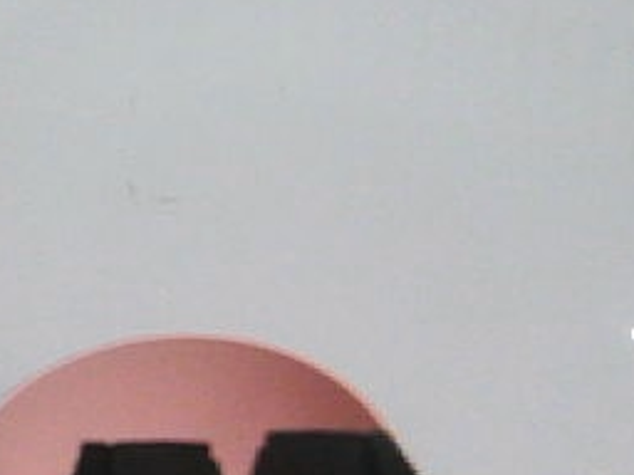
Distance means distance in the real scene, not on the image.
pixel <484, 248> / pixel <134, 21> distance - 318 mm
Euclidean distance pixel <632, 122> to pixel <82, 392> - 387 mm
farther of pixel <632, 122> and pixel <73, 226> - Pixel <632, 122>
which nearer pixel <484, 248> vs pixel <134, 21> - Pixel <484, 248>
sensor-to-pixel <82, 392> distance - 404 mm
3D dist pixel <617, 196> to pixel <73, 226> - 265 mm
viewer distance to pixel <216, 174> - 617 mm
